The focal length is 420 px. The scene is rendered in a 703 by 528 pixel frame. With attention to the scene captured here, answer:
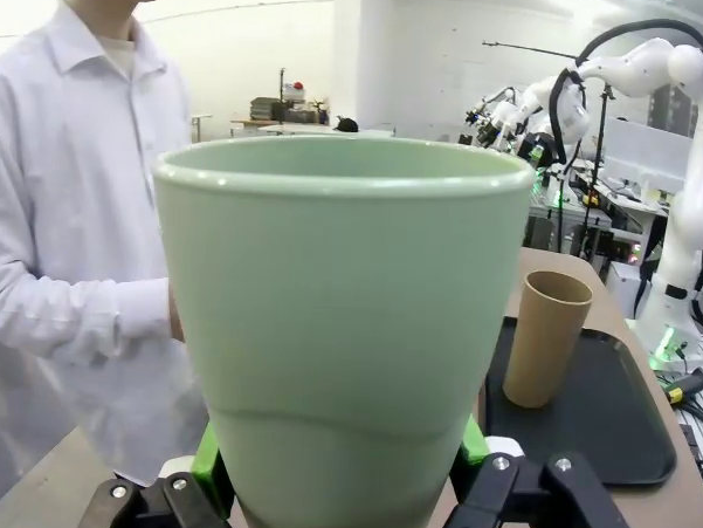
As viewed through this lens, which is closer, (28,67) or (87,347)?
(28,67)

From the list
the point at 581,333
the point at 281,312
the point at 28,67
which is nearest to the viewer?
the point at 281,312

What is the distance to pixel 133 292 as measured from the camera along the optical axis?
46.7 cm

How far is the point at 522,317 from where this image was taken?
1.490ft

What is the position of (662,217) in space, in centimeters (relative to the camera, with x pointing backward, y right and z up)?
(-185.4, 168.0, 26.0)

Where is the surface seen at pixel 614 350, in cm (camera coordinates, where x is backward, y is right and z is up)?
(-58.3, 42.4, -13.7)

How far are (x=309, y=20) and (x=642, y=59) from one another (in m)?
4.121

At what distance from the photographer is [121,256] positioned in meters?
0.492

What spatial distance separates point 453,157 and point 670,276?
37.11 inches

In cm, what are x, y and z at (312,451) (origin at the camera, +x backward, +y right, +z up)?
(-7.3, -0.7, -3.5)

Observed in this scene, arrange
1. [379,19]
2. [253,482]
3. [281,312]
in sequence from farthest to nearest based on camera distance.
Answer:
1. [379,19]
2. [253,482]
3. [281,312]

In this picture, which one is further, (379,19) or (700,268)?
(379,19)

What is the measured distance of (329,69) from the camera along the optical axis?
167.14 inches

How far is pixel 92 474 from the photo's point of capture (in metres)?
1.239

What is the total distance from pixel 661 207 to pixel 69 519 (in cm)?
305.5

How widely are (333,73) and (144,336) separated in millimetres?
4014

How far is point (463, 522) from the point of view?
7.4cm

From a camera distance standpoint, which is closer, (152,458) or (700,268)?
(152,458)

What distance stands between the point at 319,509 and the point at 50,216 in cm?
50.4

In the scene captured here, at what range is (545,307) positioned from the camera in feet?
1.385

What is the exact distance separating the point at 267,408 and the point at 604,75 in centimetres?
107.1

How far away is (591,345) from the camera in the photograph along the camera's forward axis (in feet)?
1.964

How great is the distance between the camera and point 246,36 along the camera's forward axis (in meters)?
4.221
